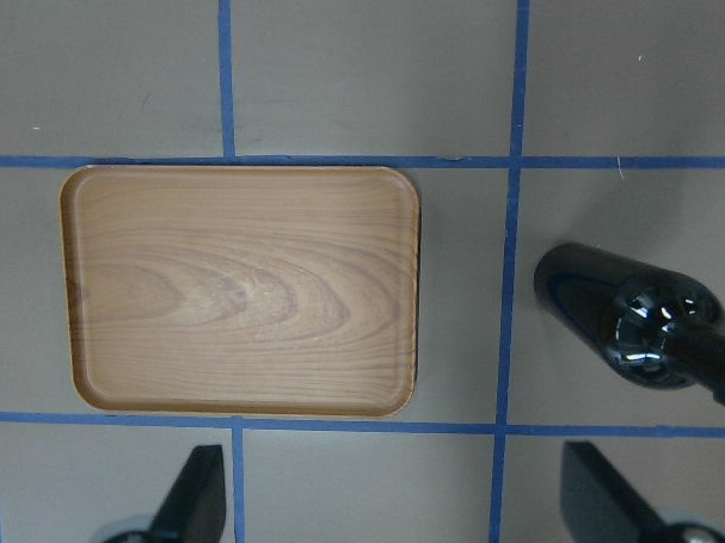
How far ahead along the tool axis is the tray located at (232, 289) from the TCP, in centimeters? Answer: 33.3 cm.
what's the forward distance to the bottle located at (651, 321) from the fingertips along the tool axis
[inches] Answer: 6.1 in.
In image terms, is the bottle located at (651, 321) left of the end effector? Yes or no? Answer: No.
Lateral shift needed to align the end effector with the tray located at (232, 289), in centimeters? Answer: Left by 11.4 cm.
